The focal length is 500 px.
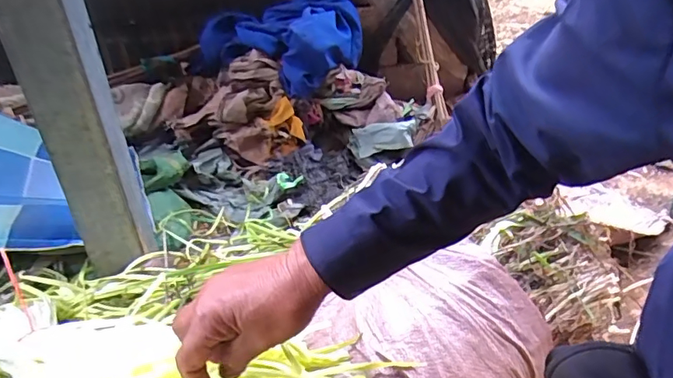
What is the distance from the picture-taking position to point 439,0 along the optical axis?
1534 mm

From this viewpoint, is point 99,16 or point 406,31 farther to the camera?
point 406,31

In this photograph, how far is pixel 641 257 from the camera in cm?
102.6

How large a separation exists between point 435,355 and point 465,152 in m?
0.242

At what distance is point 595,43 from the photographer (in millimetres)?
256

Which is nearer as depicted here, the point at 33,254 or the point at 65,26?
the point at 65,26

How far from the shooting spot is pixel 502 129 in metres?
0.374

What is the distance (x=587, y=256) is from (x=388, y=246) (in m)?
0.411

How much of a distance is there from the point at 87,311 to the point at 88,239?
11.1cm

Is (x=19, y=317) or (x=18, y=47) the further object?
(x=19, y=317)

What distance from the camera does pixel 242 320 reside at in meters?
0.405

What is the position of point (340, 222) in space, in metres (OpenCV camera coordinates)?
(0.004, 0.028, 0.422)

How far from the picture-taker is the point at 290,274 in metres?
0.408

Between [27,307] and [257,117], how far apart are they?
0.733m

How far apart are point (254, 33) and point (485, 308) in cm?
106.6

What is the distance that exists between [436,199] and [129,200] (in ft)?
1.826

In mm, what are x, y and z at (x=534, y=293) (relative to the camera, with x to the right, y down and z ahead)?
(250, 132, 606)

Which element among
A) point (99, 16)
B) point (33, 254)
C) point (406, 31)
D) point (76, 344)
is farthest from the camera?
point (406, 31)

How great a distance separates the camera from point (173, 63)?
152.0 cm

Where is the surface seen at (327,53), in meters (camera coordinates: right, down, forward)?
(-0.018, -0.357, 1.336)

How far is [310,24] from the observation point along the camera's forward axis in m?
1.331

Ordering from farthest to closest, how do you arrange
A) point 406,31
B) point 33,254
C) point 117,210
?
1. point 406,31
2. point 33,254
3. point 117,210

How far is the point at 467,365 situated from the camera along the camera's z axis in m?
0.527
